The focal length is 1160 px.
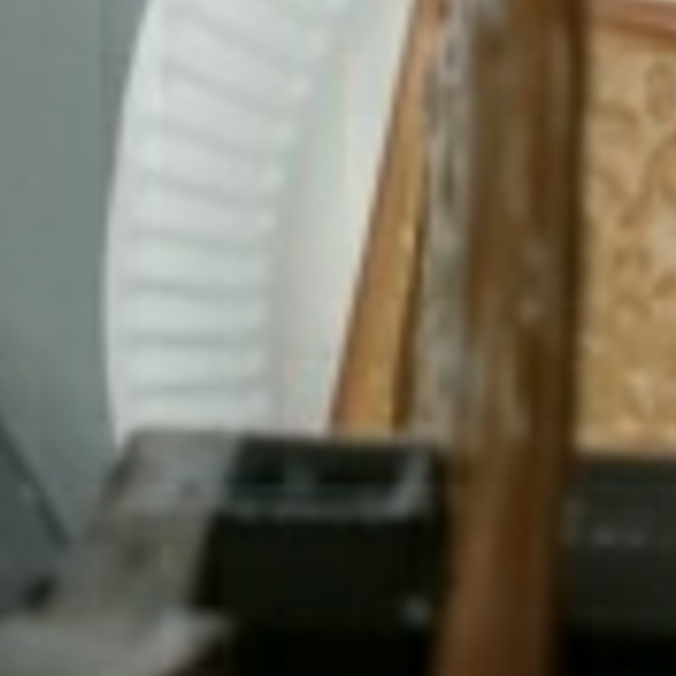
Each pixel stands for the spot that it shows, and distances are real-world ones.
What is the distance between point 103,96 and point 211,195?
2.21 inches

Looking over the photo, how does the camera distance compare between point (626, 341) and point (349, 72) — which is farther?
point (349, 72)

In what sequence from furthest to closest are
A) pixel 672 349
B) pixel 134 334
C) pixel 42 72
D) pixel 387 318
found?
1. pixel 42 72
2. pixel 134 334
3. pixel 387 318
4. pixel 672 349

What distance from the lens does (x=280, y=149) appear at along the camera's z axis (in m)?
0.185

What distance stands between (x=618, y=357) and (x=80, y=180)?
138mm

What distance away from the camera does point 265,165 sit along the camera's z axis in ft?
0.612

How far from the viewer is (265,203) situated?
188 millimetres

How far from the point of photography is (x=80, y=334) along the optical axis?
24.4cm

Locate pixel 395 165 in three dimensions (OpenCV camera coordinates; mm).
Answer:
(8, -23, 158)

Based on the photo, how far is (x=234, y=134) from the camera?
7.35 inches

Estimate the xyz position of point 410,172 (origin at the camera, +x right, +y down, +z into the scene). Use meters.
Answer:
(0.010, -0.022, 0.157)

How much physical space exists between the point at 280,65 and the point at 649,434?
3.29 inches

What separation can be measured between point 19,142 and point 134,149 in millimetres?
68

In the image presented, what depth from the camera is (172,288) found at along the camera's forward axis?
19.5 centimetres

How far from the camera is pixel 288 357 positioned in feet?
0.628

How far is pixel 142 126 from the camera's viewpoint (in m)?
0.193

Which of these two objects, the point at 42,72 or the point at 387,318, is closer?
the point at 387,318

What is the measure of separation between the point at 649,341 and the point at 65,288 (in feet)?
0.477

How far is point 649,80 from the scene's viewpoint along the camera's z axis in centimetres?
13.4

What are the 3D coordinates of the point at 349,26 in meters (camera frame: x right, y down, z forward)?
(0.002, -0.046, 0.176)

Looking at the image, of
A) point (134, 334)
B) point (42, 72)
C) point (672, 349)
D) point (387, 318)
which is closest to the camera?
point (672, 349)
